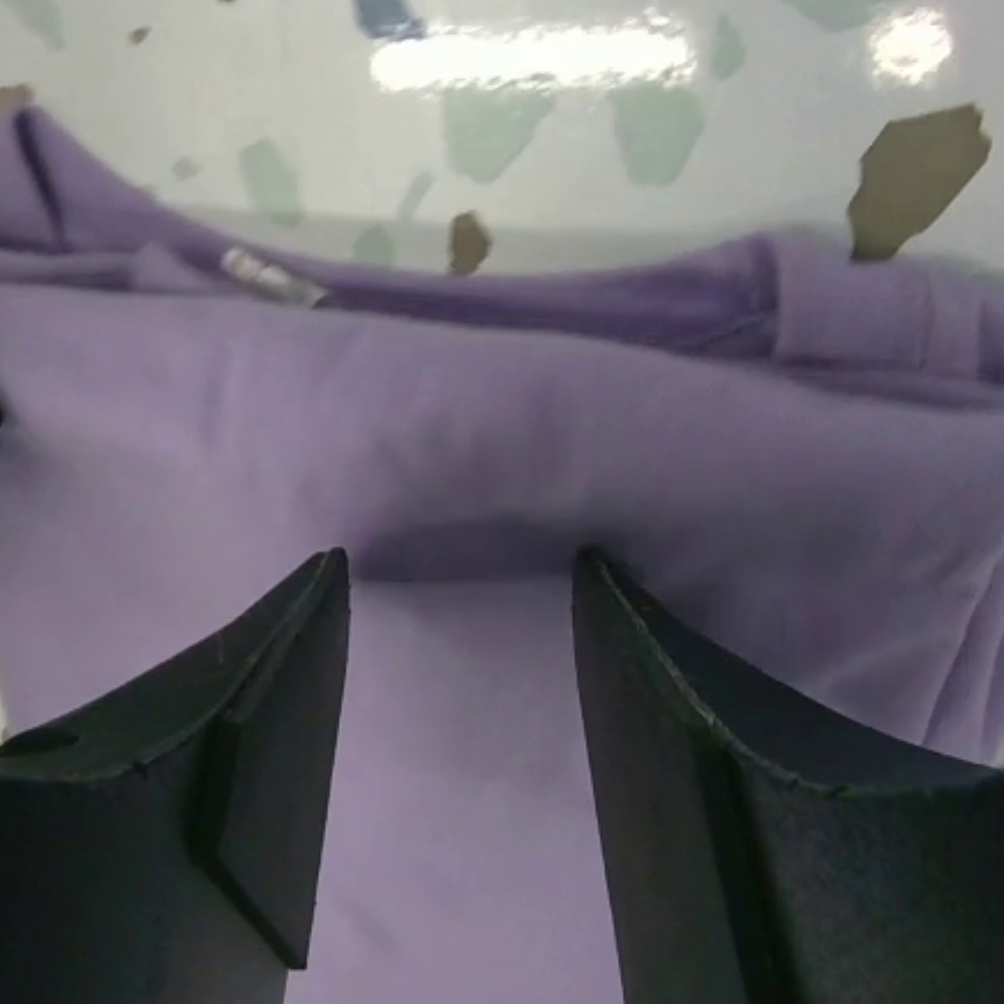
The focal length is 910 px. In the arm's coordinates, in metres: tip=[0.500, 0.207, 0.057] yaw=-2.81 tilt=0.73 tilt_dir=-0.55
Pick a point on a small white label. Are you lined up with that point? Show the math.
Small white label: at (245, 266)
Going straight down, the gripper lands at: (468, 565)
Offset right in the picture ≈ -0.069 m
Offset up in the picture ≈ 0.043 m
Picture right, in the arm's axes = (cos(yaw), sin(yaw)) = (cos(-2.81), sin(-2.81)) = (-0.946, -0.326)
Picture up, in the arm's axes = (-sin(yaw), cos(yaw)) = (0.326, -0.946)
Move = offset right · picture right + offset up · picture up = -0.069 · (-0.946, -0.326) + 0.043 · (0.326, -0.946) = (0.079, -0.018) m
Target = tip + move = (0.500, 0.207) + (0.079, -0.018) = (0.579, 0.189) m
Length of the move = √(0.079² + (-0.018)²) = 0.081 m
Lined up (within 0.02 m)? 0.081 ≥ 0.02, so no
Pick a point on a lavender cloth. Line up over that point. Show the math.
Lavender cloth: at (850, 462)
Going straight down, the gripper lands at: (468, 565)
Offset right in the picture ≈ 0.057 m
Offset up in the picture ≈ 0.026 m
Picture right, in the arm's axes = (cos(yaw), sin(yaw)) = (cos(-2.81), sin(-2.81)) = (-0.946, -0.326)
Picture up, in the arm's axes = (-sin(yaw), cos(yaw)) = (0.326, -0.946)
Move = offset right · picture right + offset up · picture up = 0.057 · (-0.946, -0.326) + 0.026 · (0.326, -0.946) = (-0.045, -0.043) m
Target = tip + move = (0.500, 0.207) + (-0.045, -0.043) = (0.455, 0.164) m
Length of the move = √((-0.045)² + (-0.043)²) = 0.062 m
Lined up to begin with (within 0.02 m)? 0.062 ≥ 0.02, so no
